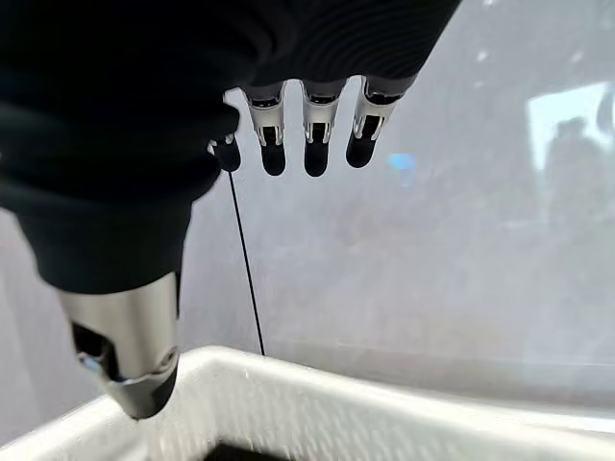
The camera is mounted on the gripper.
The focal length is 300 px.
The z-distance from the camera to the spot at pixel 223,421 is 30.2 centimeters.
From the lens, the spot at pixel 357,340 is about 43.2 centimeters away.
The z-distance from the camera to the spot at pixel 290,49 is 6.9 centimeters.
Looking at the spot at pixel 229,322 and the spot at pixel 579,51, the one further back is the spot at pixel 229,322.
From the lens, the spot at pixel 551,175 is about 32.9 centimeters away.
